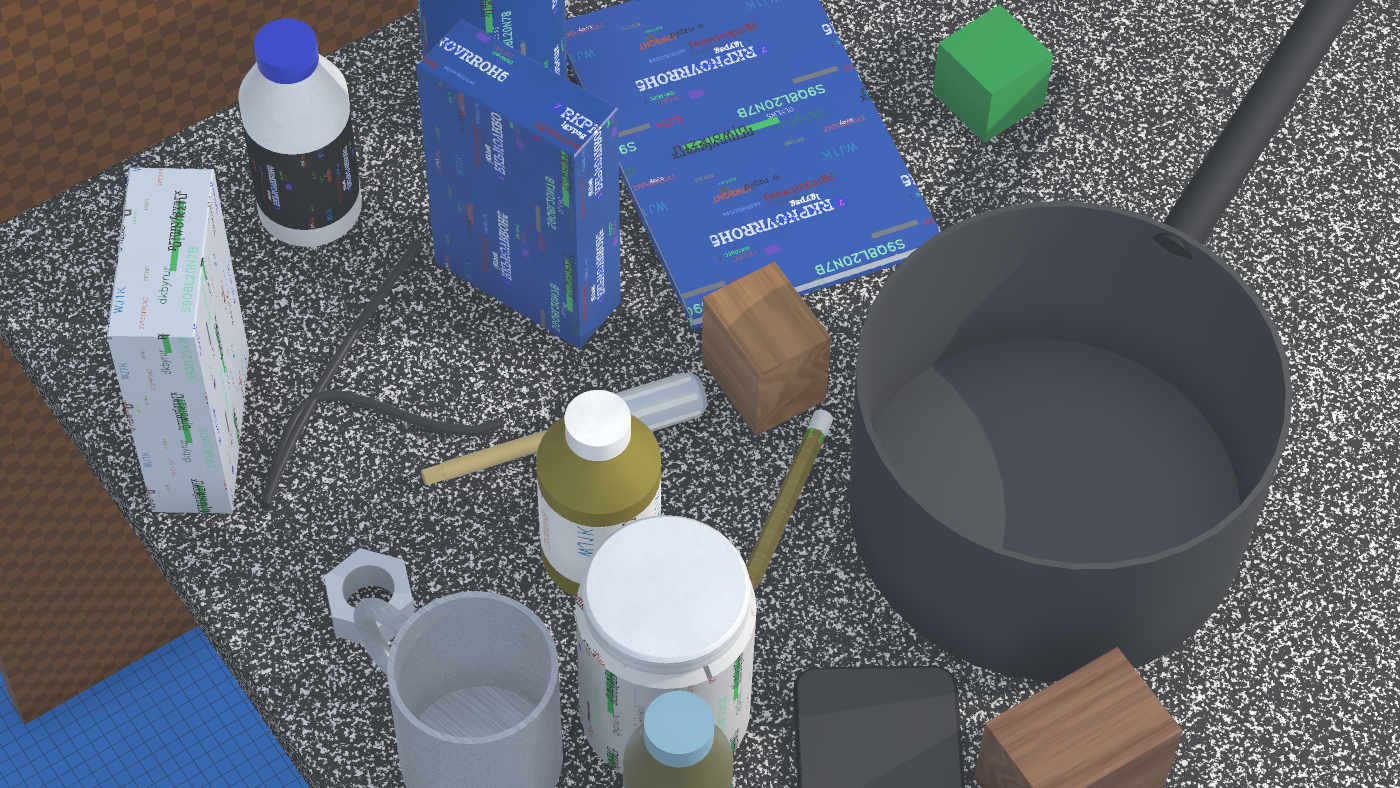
As the crow flies, the bottle near x=593, y=481 to the block near x=765, y=348 is 0.4 ft.
Relative to the camera, the bottle near x=593, y=481 sits at a depth of 4.8 ft.
The camera is separated from the block near x=765, y=348 by 5.1 ft.
From the viewpoint of this photo, the cube near x=992, y=73 is 5.5 ft away.
The image puts pixel x=639, y=80 at a depth of 5.6 ft.
In this image, the depth of the nut near x=362, y=576 is roughly 5.0 ft.
The range from the camera to pixel x=127, y=163 is 5.5 ft.
